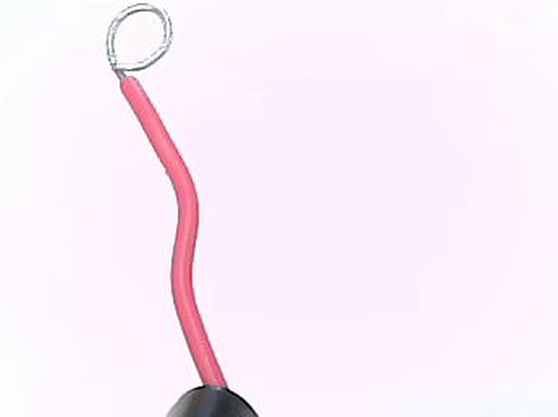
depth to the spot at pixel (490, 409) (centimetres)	24
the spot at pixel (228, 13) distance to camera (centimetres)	29
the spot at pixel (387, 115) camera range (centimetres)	27
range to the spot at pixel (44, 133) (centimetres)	28
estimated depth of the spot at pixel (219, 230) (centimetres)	26
